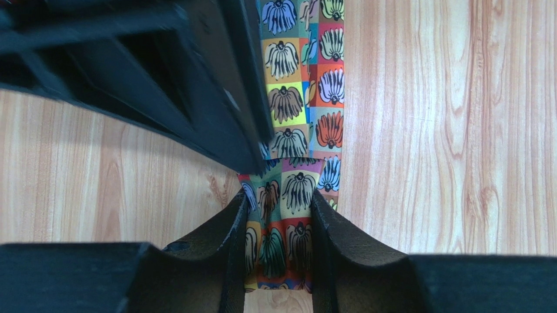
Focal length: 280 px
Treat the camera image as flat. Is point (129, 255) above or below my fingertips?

below

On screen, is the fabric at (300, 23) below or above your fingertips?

above

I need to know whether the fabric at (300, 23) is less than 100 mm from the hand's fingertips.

yes

